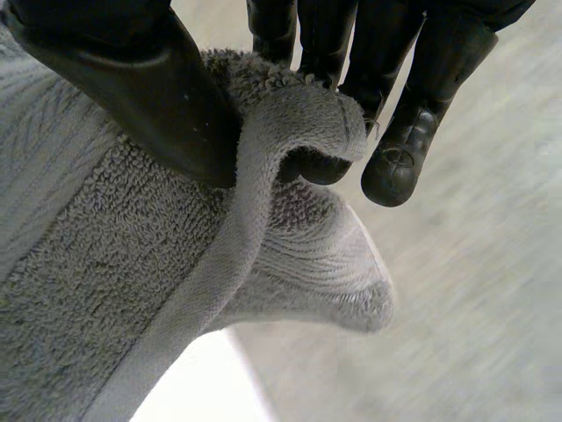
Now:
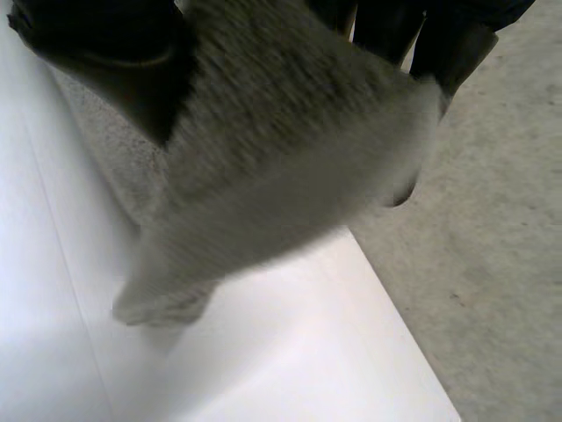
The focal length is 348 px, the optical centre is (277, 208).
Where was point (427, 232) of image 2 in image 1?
[319, 354]
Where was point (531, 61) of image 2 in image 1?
[421, 185]
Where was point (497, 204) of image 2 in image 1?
[391, 329]
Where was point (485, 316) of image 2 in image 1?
out of view
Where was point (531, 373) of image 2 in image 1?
out of view
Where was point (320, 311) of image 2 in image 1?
out of view
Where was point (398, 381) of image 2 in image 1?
out of view
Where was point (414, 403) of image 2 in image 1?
out of view
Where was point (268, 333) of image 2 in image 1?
out of view
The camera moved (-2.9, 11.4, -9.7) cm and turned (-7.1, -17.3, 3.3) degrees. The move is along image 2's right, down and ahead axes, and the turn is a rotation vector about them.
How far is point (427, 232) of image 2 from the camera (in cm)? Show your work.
In image 1: (319, 354)
Lens distortion: small
Without the rotation = (319, 354) rotated by (7.1, 17.3, -3.3) degrees = (437, 310)
Shift in y = 310 - 232 = 78 px
Pixels from centre = 310 - 208 = 102 px
Depth = (focal length × move down - pixels from centre × move ahead) / shift = (348 × 11.4 - 102 × (-9.7)) / 78 = (3967.2 - (-989.4)) / 78 = 4956.6 / 78 = 63.5 cm
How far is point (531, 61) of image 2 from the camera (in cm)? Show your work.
In image 1: (421, 185)
Lens distortion: small
Without the rotation = (421, 185) rotated by (7.1, 17.3, -3.3) degrees = (568, 118)
Shift in y = 118 - 61 = 57 px
Pixels from centre = 118 - 208 = -90 px
Depth = (focal length × move down - pixels from centre × move ahead) / shift = (348 × 11.4 - (-90) × (-9.7)) / 57 = (3967.2 - 873) / 57 = 3094.2 / 57 = 54.3 cm
